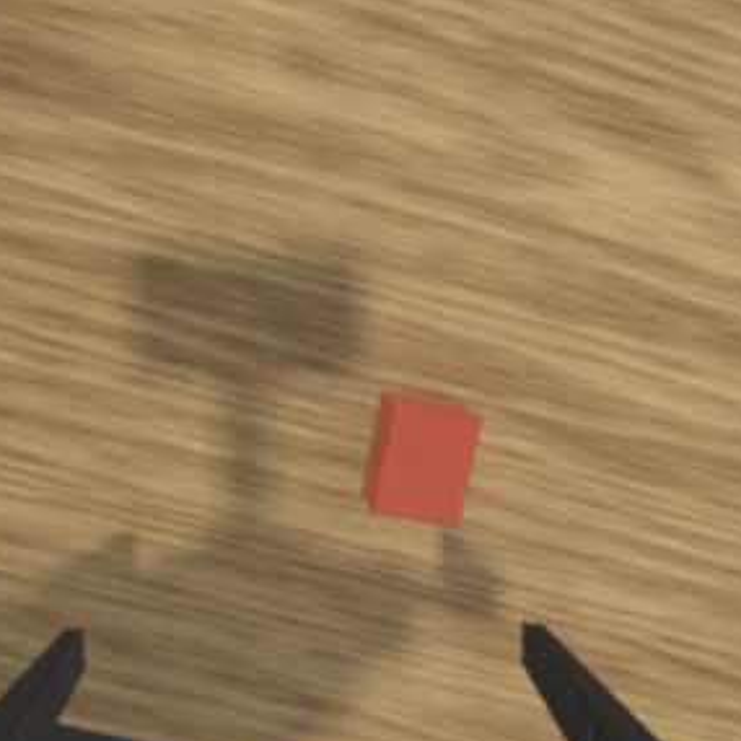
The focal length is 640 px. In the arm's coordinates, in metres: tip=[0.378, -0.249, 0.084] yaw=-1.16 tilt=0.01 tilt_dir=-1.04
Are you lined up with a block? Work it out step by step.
Block: pixel (421, 459)
Spot straight below the gripper: (299, 508)
Gap right in the image: about 0.041 m
Gap up in the image: about 0.027 m
Image right, in the arm's axes = (cos(yaw), sin(yaw)) = (cos(-1.16), sin(-1.16)) = (0.399, -0.917)
Image up, in the arm's axes = (-sin(yaw), cos(yaw)) = (0.917, 0.399)
Move = gap right * image right + gap up * image up = 0.041 * (0.399, -0.917) + 0.027 * (0.917, 0.399) = (0.041, -0.027) m
Target = tip + move = (0.378, -0.249) + (0.041, -0.027) = (0.419, -0.276) m
Distance to move = sqrt(0.041^2 + (-0.027)^2) = 0.049 m
Lined up (within 0.02 m)? 0.049 >= 0.02, so no
